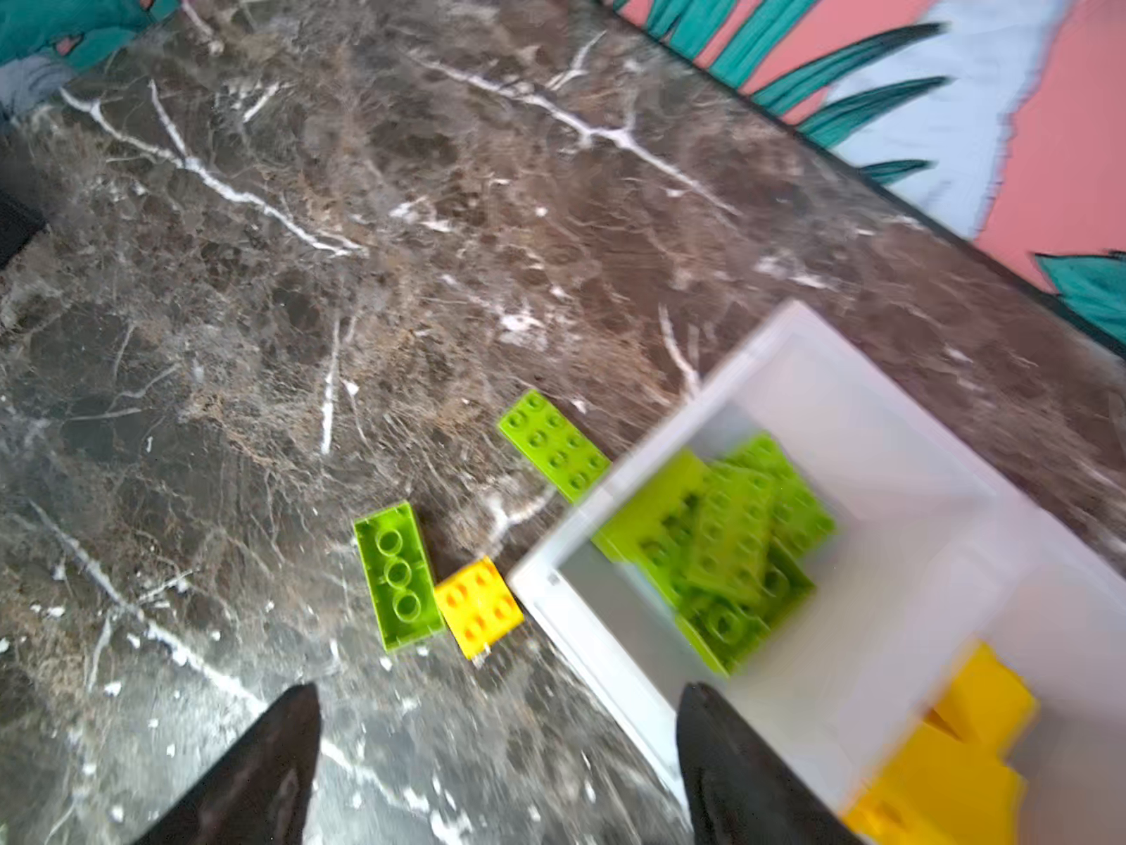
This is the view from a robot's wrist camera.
If the long lime green lego at x=568, y=459 drifted to the left in the image, would it gain clearance from the green brick at x=390, y=543?
No
Which of the long lime green lego at x=568, y=459 or the green brick at x=390, y=543 could be slid right, as the camera sees it, without getting any closer to the other?
The long lime green lego
